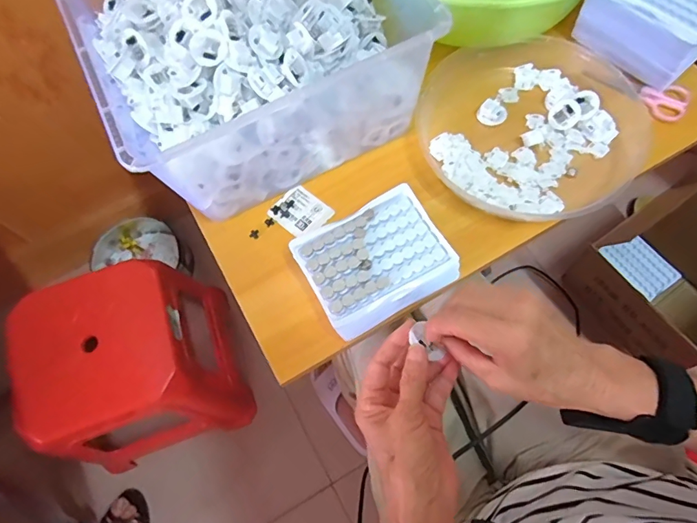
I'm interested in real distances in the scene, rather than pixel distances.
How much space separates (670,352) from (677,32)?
0.570 metres

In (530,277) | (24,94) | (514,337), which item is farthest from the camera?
(530,277)

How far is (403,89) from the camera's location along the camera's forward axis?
463 mm

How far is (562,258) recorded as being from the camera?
3.203 feet

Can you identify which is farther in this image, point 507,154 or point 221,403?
point 221,403

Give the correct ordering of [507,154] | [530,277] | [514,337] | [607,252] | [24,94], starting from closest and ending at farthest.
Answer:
[514,337] < [507,154] < [24,94] < [607,252] < [530,277]

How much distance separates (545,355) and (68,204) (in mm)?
961

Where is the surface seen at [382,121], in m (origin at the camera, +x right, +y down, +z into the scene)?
(0.037, -0.147, 0.491)

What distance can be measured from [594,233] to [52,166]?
107.9cm

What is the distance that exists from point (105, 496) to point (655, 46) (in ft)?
3.620

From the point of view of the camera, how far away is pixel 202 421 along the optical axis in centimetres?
81.4

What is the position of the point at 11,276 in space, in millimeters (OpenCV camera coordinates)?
(-756, 35, 1071)

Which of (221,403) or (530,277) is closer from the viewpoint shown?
(221,403)

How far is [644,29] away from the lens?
0.482 m

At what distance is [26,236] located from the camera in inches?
37.46

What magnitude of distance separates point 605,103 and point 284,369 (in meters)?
0.463

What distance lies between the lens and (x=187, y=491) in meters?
0.911

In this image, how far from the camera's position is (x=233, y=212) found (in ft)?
1.647

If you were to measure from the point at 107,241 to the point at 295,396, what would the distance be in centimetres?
58.3

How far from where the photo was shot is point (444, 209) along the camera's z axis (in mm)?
490

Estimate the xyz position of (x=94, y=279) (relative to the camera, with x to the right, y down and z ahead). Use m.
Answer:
(-0.401, 0.030, 0.746)

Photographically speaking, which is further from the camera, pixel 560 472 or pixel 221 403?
pixel 221 403

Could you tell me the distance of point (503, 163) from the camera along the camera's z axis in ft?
1.627
